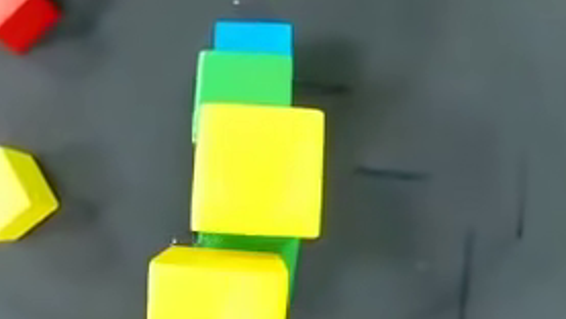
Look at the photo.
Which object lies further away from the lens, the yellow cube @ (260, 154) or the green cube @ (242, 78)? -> The green cube
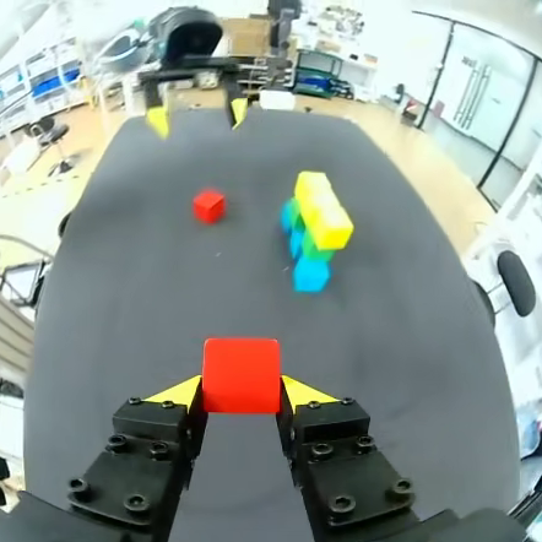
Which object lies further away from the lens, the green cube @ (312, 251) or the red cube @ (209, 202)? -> The red cube
